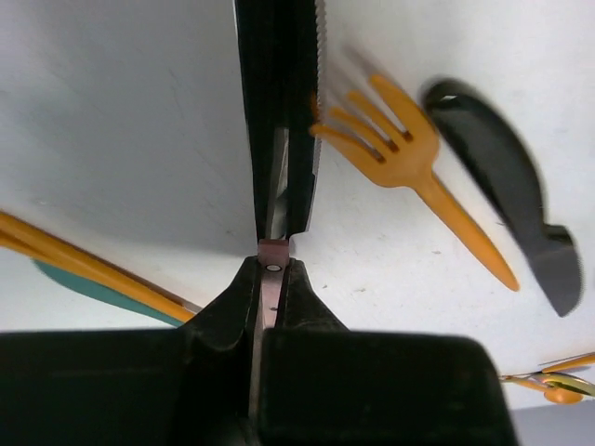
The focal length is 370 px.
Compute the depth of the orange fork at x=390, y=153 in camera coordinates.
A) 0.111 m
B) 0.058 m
A

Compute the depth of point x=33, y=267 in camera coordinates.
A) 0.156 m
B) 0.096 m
A

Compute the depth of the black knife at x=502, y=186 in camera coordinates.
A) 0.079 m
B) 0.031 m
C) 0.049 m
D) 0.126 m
D

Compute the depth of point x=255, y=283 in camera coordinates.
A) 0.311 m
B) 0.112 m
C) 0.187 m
B

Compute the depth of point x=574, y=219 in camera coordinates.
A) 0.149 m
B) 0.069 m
A

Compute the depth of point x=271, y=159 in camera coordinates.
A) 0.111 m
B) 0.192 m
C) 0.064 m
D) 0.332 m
A

